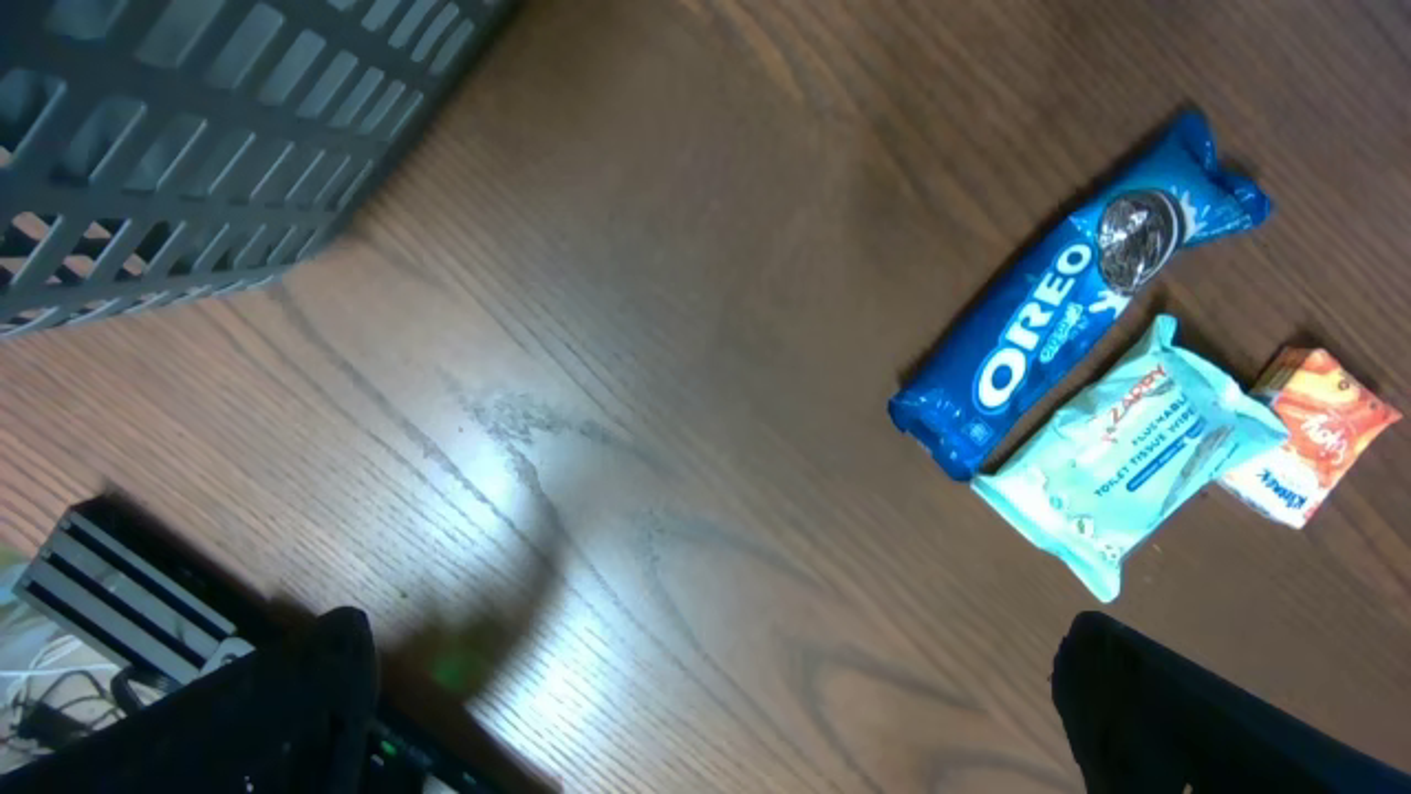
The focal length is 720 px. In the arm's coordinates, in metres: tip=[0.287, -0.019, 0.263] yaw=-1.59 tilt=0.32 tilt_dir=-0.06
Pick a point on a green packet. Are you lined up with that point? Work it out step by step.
Green packet: at (1162, 426)
Where the gripper would land: (702, 391)
Gap right in the picture ≈ 0.209 m
Gap up in the picture ≈ -0.008 m
Picture right, in the arm's axes = (cos(yaw), sin(yaw)) = (cos(-1.59), sin(-1.59)) = (-0.019, -1.000)
Picture up, in the arm's axes = (-sin(yaw), cos(yaw)) = (1.000, -0.019)
Move = gap right × picture right + gap up × picture up = 0.209 × (-0.019, -1.000) + (-0.008) × (1.000, -0.019) = (-0.012, -0.209) m
Target = tip + move = (0.287, -0.019) + (-0.012, -0.209) = (0.275, -0.228) m
Distance to move = √((-0.012)² + (-0.209)²) = 0.209 m
Lined up (within 0.02 m)? 0.209 ≥ 0.02, so no
